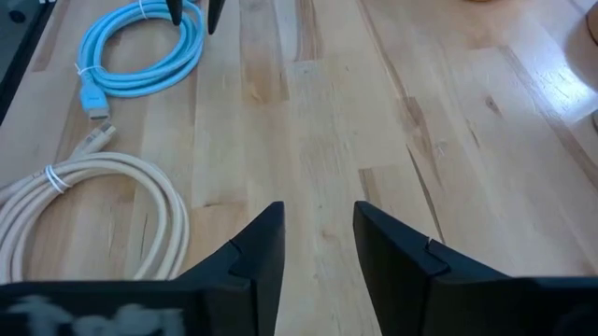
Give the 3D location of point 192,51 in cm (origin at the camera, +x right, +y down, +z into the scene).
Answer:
(-10.4, -11.4, 29.9)

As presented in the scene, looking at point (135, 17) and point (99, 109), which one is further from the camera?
point (135, 17)

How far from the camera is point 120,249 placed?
217 mm

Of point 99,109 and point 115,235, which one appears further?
point 99,109

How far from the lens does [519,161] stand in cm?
23.2

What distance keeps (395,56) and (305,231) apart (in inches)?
7.68

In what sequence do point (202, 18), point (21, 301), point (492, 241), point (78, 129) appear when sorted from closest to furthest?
point (21, 301), point (492, 241), point (78, 129), point (202, 18)

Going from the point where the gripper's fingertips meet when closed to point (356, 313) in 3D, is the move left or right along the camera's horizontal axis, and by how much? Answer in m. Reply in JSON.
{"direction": "right", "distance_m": 0.027}

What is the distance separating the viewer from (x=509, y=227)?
0.208 metres

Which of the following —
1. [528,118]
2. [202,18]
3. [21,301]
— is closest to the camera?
[21,301]

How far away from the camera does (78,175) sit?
0.235 m

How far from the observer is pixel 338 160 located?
243 millimetres

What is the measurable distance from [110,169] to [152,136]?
0.156 ft

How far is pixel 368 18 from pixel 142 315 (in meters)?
0.354

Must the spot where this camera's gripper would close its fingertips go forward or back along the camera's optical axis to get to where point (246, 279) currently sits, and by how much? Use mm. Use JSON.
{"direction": "back", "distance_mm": 51}

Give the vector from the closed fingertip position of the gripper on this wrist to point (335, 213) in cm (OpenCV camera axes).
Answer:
(1.8, 1.5, 11.2)

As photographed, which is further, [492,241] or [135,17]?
[135,17]

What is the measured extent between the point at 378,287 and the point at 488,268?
3.5cm

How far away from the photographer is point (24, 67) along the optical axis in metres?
0.323

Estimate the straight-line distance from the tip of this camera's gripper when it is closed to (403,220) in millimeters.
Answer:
126

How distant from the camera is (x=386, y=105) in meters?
0.267

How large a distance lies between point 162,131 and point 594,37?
1.363ft

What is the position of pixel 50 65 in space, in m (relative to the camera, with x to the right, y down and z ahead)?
(-0.263, -0.108, 0.321)

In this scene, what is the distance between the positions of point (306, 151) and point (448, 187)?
0.366 feet

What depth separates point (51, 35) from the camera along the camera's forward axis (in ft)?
1.139

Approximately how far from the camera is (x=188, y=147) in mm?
257

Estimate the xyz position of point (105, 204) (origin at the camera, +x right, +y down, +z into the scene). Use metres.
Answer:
(-0.150, 0.030, 0.236)
